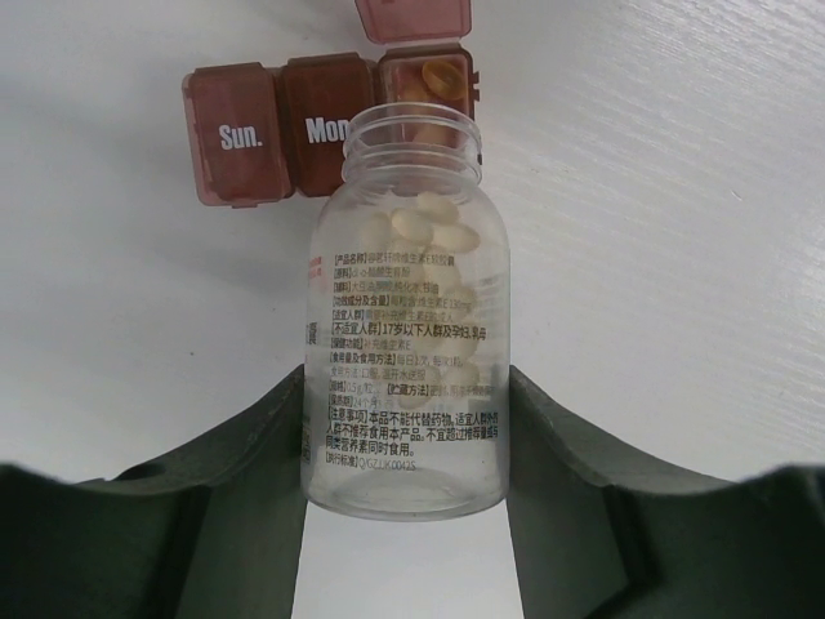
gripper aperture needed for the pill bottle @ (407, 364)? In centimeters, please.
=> 4.7 cm
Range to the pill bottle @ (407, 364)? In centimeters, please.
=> 10.4 cm
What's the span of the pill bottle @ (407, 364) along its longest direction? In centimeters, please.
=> 9.3 cm
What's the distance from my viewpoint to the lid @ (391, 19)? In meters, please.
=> 0.128 m
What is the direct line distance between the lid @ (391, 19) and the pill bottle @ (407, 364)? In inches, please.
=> 3.5 in
